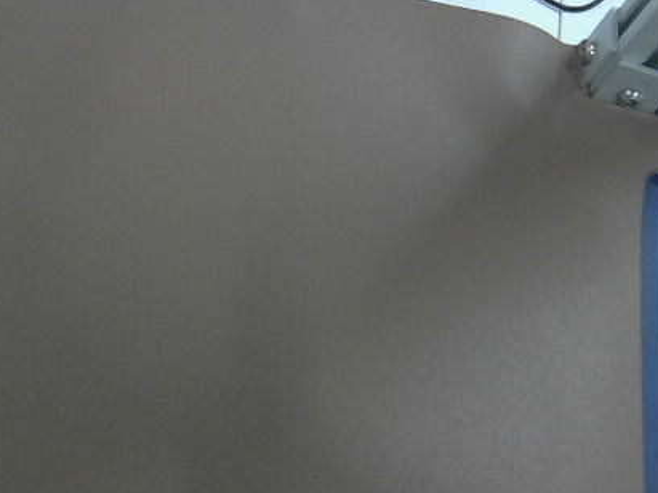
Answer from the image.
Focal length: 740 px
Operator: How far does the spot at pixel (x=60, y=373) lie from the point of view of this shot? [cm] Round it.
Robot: 22 cm
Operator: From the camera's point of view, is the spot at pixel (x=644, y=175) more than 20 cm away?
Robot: yes
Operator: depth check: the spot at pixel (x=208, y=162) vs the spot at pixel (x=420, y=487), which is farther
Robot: the spot at pixel (x=208, y=162)
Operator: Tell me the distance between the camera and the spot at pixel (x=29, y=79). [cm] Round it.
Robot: 26 cm
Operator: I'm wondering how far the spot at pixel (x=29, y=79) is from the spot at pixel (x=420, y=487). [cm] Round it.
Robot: 19 cm
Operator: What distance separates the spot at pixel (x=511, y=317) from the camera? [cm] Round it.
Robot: 27 cm
